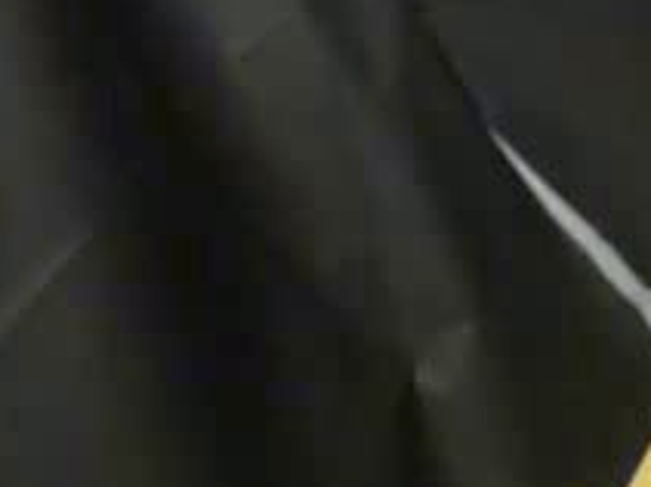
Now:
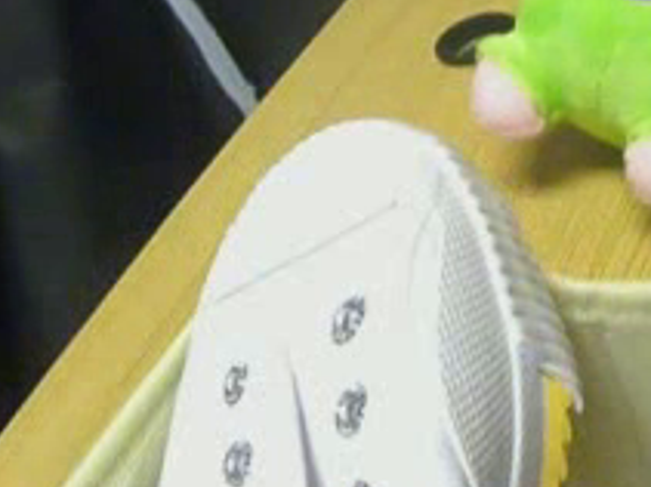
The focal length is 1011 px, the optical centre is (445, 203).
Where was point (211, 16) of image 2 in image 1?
[604, 233]
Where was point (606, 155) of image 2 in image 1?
out of view
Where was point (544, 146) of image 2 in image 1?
out of view
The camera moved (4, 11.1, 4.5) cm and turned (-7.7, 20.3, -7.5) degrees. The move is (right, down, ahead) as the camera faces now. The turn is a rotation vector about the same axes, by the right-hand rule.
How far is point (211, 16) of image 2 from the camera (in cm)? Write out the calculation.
In image 1: (604, 233)
Lens distortion: too large to triangulate
Depth: about 102.4 cm
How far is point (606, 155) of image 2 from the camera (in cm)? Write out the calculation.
In image 1: out of view, so can't triangulate
Depth: about 49.5 cm
